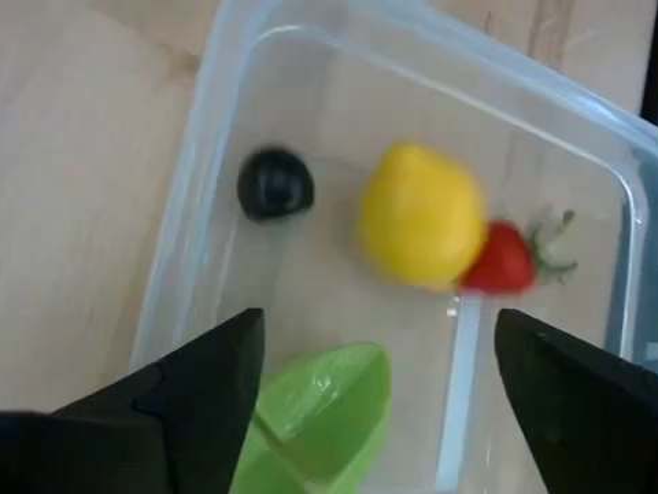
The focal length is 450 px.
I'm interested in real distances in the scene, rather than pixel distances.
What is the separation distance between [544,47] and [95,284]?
9.30 inches

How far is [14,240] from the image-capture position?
0.428 ft

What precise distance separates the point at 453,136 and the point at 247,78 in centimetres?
9.5

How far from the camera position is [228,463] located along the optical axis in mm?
86

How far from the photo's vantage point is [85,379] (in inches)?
5.37

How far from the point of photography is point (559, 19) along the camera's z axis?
0.235 meters

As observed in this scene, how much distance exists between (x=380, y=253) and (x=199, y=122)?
77 mm

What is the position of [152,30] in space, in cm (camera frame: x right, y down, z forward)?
(-6.0, -7.3, 15.0)

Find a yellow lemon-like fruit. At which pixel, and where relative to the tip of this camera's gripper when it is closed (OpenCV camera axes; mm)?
(420, 217), offset (19, -30, 36)

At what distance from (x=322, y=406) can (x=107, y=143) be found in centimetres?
10.7

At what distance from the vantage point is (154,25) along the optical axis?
150 mm

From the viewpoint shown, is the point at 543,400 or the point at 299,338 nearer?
the point at 543,400

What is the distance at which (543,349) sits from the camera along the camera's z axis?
3.10 inches

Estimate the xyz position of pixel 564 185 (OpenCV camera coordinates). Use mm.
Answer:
(123, -32, 230)

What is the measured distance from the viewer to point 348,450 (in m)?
0.127

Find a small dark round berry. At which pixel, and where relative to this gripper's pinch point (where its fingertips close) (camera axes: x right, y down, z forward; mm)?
(274, 184), offset (-28, -40, 34)

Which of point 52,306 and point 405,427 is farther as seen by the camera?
point 405,427

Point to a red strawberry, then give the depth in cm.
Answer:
(503, 258), 17.6 cm

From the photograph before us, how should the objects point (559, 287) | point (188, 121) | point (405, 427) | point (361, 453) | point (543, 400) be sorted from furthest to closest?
point (559, 287), point (405, 427), point (188, 121), point (361, 453), point (543, 400)

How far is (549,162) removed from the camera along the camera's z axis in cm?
22.6
